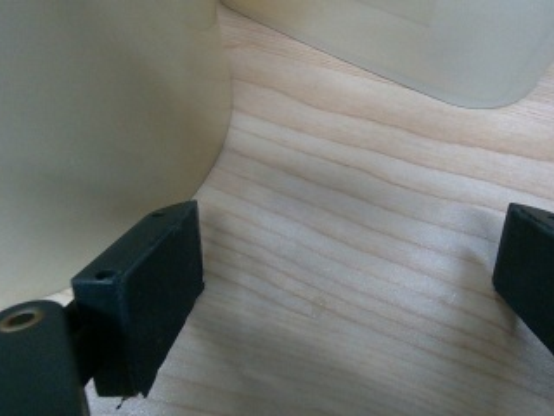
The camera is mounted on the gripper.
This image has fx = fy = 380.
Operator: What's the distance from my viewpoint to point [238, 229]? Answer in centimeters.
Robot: Close to 11.7 cm.
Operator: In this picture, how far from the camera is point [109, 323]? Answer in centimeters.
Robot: 6.5 cm or so.
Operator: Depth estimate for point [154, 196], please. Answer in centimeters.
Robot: Approximately 10.7 cm.
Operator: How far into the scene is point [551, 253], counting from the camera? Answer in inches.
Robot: I'd say 2.7 in.
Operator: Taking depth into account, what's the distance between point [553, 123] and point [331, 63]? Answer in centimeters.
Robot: Looks like 8.1 cm.
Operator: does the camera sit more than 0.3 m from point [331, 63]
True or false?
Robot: False
